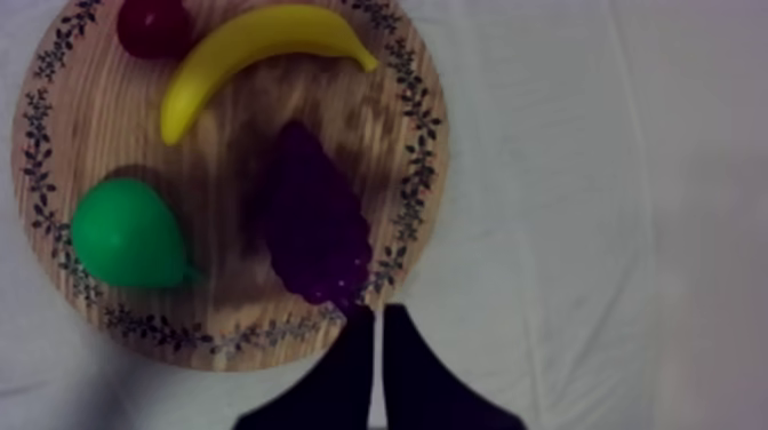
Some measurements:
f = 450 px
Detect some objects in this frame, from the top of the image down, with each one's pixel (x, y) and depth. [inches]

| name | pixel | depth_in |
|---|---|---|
| red apple | [145, 29] | 8.3 |
| yellow banana | [261, 33] | 9.4 |
| round wooden board | [87, 112] | 9.0 |
| purple grape bunch | [317, 231] | 9.8 |
| green pear | [124, 233] | 8.0 |

